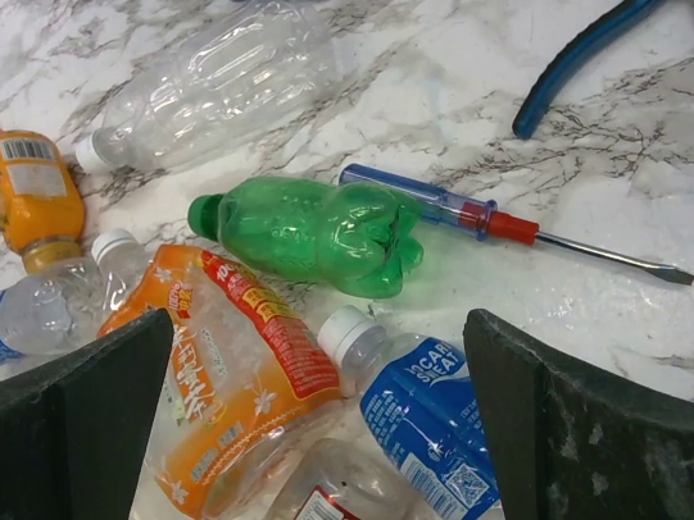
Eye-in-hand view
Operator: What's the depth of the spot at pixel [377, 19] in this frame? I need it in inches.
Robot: 13.6 inches
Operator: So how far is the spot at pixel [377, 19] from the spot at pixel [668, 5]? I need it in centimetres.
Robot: 17.2 centimetres
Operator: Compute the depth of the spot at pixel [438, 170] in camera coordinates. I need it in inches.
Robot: 12.1 inches
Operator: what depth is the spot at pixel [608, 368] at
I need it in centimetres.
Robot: 25.3 centimetres
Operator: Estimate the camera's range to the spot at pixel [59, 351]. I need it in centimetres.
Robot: 34.7 centimetres
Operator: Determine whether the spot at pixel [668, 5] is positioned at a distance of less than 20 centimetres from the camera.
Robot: Nope
